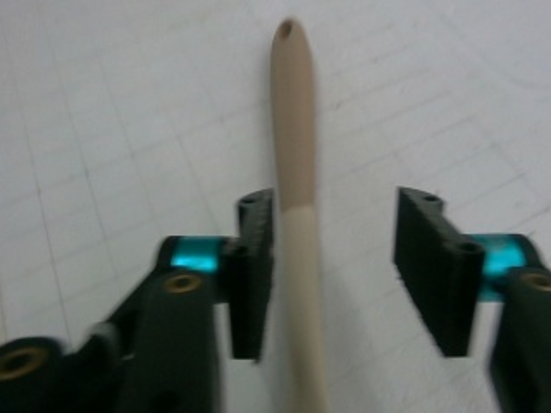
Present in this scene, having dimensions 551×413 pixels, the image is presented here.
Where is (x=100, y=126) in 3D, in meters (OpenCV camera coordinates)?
(-0.091, -0.042, 0.201)

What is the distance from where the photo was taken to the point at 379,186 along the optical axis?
0.17 metres

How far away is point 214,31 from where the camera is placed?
0.740 ft

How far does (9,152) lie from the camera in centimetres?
19.8

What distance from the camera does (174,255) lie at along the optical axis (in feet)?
0.26

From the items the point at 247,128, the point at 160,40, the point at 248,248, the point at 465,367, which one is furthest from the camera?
the point at 160,40

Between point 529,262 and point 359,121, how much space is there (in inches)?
5.27

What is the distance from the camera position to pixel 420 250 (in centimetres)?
8.3

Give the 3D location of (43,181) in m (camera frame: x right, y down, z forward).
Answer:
(-0.113, -0.012, 0.189)

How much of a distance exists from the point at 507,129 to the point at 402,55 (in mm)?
70

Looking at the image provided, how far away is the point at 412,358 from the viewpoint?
0.469 ft

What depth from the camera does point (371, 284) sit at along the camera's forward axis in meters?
0.16

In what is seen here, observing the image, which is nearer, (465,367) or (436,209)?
(436,209)

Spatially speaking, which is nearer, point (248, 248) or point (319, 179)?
point (248, 248)

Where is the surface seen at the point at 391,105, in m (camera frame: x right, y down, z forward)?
(0.062, -0.053, 0.195)

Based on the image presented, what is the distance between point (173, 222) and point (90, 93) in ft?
0.32

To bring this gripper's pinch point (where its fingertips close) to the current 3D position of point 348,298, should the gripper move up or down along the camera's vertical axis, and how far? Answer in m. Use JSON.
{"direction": "down", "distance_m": 0.032}

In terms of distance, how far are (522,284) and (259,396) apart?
11.1 centimetres

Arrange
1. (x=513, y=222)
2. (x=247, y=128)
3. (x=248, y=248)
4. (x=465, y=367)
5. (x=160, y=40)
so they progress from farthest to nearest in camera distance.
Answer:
(x=160, y=40) → (x=247, y=128) → (x=513, y=222) → (x=465, y=367) → (x=248, y=248)

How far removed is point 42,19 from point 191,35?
0.10 m

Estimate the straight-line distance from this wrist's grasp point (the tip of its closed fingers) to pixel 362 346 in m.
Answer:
0.06

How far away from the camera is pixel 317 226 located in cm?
16.8

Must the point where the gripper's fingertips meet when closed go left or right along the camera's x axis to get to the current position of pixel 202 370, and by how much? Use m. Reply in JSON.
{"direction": "left", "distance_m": 0.025}

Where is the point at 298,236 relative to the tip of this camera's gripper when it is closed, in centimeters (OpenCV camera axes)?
(-0.6, 0.6, 4.8)

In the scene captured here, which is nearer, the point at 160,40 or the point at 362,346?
the point at 362,346

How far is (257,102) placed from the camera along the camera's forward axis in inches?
7.92
